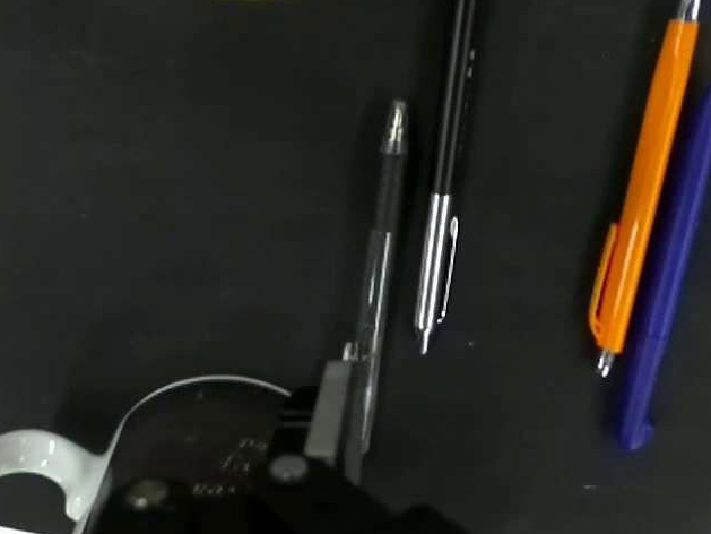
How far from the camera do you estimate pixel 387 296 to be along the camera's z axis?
26.3 centimetres

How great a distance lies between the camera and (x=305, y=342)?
0.901ft

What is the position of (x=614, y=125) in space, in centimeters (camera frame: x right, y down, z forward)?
(8.3, -4.5, 24.3)

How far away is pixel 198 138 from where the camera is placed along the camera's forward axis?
24.3 centimetres

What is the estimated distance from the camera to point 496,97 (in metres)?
0.24

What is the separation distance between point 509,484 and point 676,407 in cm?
7.3

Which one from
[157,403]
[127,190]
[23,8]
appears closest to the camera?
[23,8]

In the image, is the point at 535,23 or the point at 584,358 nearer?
the point at 535,23

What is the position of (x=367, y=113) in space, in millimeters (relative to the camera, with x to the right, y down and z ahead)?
(4, -47, 241)

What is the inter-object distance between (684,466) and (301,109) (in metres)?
0.21

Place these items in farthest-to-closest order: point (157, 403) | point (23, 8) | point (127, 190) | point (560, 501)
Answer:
1. point (560, 501)
2. point (157, 403)
3. point (127, 190)
4. point (23, 8)

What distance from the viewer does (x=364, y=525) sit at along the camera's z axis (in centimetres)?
9.8

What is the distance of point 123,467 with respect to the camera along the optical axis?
245 mm

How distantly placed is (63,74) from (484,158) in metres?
0.13

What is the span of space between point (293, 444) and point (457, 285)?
15.0cm

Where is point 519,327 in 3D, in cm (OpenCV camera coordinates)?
(5.9, 2.2, 27.4)

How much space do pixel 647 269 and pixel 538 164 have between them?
5.6 centimetres

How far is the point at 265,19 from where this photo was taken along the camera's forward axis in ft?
0.75

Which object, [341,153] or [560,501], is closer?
[341,153]

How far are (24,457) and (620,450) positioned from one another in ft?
0.72

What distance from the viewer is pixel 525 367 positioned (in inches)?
11.06

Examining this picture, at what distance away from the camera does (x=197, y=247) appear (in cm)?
25.8

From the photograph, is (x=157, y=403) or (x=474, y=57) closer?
(x=474, y=57)
